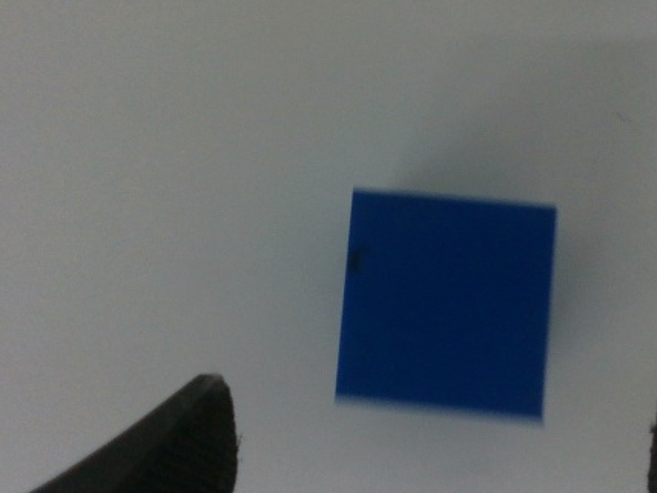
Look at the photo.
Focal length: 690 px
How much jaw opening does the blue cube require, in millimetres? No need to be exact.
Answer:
About 50 mm.
